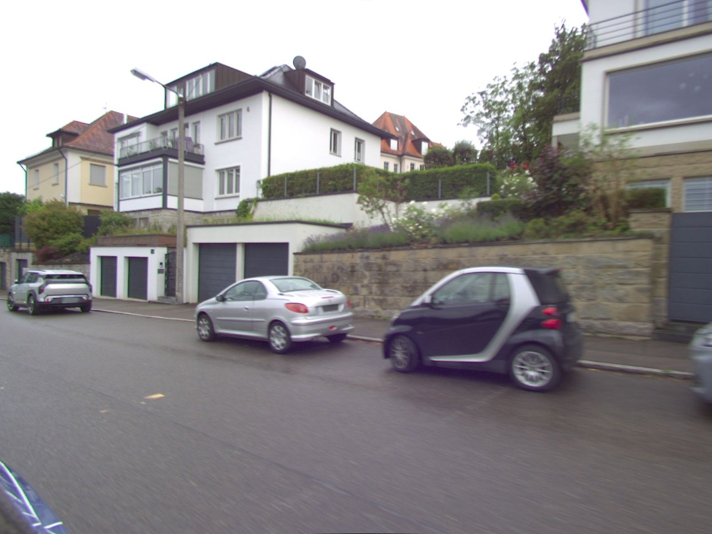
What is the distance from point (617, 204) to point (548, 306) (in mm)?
5067

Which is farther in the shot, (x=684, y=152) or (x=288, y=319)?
(x=684, y=152)

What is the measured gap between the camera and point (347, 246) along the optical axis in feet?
42.2

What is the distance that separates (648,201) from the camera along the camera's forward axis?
9511mm

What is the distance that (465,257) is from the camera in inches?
409

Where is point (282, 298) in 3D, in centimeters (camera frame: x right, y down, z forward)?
(-131, 56, 803)

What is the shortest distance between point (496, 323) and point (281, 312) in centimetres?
384

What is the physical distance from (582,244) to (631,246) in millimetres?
866

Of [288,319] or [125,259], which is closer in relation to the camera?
[288,319]

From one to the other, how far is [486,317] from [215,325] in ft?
19.4

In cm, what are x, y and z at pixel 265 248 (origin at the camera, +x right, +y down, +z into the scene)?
(-312, -63, 1557)

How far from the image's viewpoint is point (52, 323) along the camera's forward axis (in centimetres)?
1399

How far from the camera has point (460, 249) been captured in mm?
10488

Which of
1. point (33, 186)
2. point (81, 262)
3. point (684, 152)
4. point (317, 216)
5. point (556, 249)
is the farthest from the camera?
point (33, 186)

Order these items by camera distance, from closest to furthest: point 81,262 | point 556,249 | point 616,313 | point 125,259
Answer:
point 616,313
point 556,249
point 125,259
point 81,262

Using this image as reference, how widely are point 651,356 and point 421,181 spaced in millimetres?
12786

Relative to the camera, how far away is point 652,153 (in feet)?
39.9

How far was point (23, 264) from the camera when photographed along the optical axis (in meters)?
32.0

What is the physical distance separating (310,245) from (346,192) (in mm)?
4609

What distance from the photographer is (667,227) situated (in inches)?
317

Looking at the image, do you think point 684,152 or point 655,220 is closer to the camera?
point 655,220

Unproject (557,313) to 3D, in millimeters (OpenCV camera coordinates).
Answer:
(2399, 545, 5216)

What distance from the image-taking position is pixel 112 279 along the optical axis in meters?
23.1
